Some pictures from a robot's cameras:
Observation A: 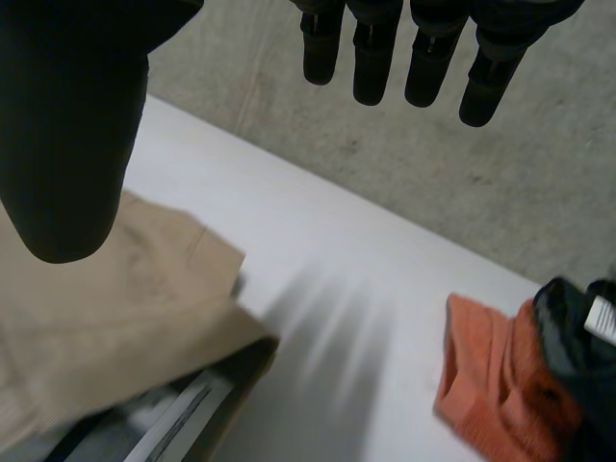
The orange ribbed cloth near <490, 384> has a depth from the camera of 27.6 centimeters.
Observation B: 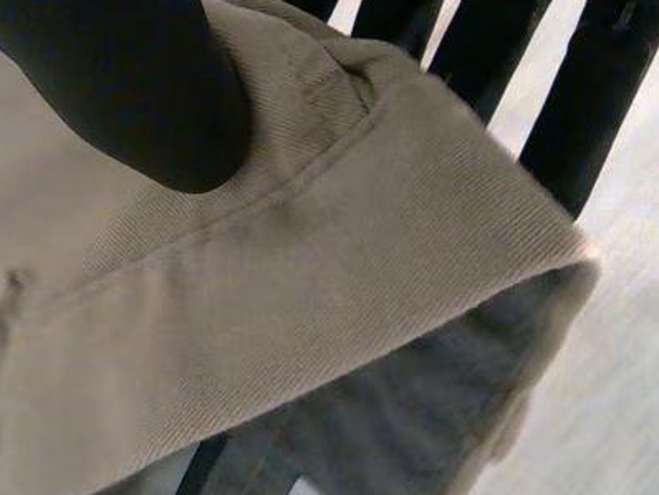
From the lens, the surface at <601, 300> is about 53.1 centimeters away.
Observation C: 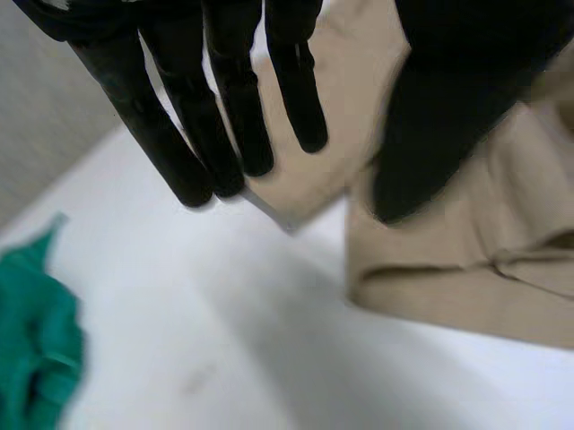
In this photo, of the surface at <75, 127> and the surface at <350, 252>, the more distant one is the surface at <75, 127>.
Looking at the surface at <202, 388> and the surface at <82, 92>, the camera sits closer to the surface at <202, 388>.
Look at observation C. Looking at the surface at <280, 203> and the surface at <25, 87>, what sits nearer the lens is the surface at <280, 203>.
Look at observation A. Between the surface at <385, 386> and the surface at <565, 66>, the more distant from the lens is the surface at <565, 66>.
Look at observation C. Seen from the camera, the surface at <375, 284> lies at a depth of 25.7 centimeters.
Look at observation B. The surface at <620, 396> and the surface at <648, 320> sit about 6.6 centimeters from each other.
